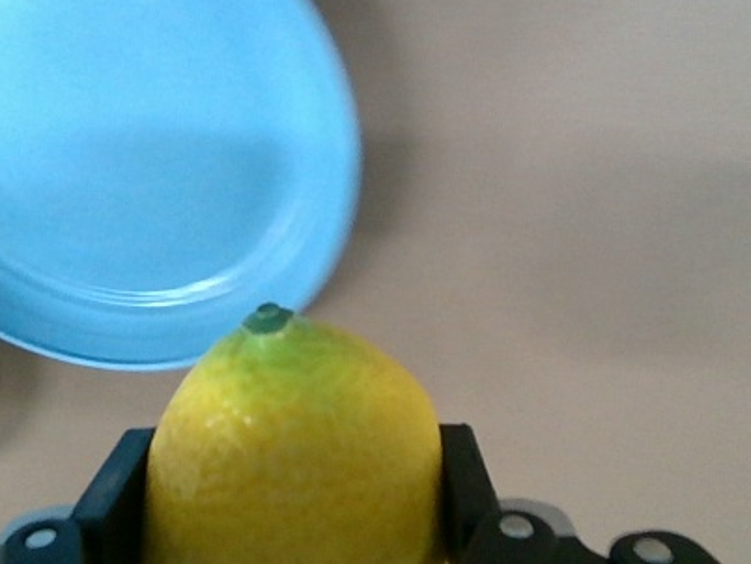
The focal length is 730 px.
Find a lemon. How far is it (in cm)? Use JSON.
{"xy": [294, 514], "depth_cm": 11.7}
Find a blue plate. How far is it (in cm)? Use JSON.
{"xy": [70, 88], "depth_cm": 26.1}
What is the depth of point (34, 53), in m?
0.257
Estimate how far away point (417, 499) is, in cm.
12.7
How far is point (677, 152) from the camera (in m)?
0.245
